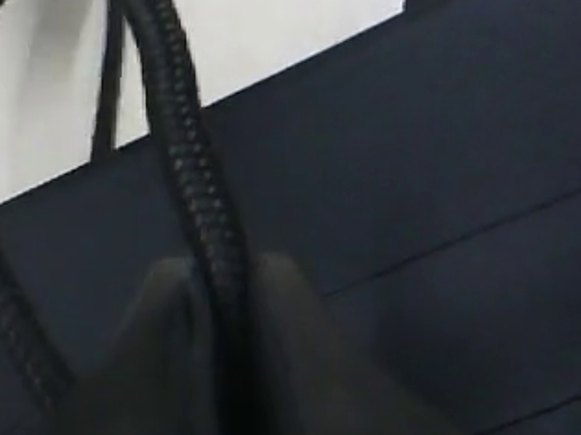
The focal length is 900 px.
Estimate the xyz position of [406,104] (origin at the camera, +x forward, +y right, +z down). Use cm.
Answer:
(20.8, 2.6, -2.6)

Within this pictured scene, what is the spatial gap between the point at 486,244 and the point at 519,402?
3.1cm

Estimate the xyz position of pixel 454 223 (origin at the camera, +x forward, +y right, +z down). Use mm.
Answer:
(195, 34, 1)

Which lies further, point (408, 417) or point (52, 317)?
point (52, 317)

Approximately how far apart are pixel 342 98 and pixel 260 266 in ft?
0.352

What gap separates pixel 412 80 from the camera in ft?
0.687

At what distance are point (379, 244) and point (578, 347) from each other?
4.4 cm

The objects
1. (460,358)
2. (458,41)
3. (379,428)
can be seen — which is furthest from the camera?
(458,41)

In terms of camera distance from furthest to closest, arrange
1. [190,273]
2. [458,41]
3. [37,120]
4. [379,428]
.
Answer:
[37,120] > [458,41] > [190,273] > [379,428]

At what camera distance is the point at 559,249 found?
18.7cm

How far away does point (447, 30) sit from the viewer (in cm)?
21.0

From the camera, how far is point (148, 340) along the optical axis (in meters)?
0.093

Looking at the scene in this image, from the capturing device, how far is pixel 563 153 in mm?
193

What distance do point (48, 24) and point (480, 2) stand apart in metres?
0.188

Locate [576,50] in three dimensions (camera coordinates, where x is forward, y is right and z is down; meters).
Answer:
(0.199, 0.061, -0.036)

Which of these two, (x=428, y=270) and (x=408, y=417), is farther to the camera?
(x=428, y=270)

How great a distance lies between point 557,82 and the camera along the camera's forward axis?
0.650ft

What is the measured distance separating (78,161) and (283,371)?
24.1 centimetres

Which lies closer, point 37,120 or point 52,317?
point 52,317

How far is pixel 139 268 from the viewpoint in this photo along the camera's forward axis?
21.9 cm

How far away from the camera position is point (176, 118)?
117 millimetres

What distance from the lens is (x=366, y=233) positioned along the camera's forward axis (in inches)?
7.93
